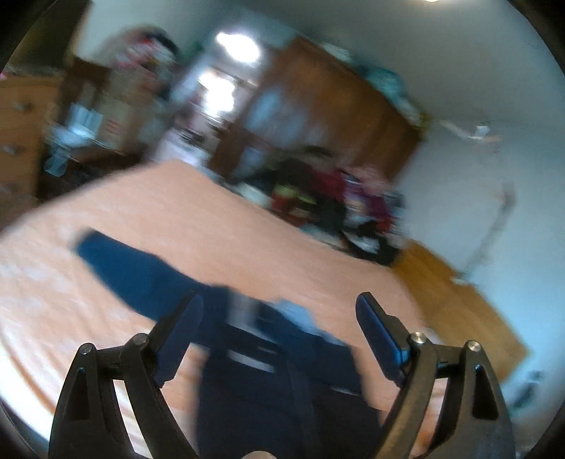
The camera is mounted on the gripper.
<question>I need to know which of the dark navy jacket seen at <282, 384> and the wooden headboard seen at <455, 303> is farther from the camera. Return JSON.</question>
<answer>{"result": "wooden headboard"}</answer>
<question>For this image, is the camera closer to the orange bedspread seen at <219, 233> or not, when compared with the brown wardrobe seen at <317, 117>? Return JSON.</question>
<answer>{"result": true}</answer>
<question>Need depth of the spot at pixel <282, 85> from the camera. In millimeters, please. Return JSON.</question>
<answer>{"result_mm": 2064}</answer>
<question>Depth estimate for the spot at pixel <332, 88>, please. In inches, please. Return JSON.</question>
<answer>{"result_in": 81.5}</answer>
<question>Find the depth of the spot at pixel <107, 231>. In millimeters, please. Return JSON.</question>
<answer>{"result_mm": 499}</answer>
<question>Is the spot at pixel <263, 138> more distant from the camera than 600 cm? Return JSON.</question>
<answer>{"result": false}</answer>
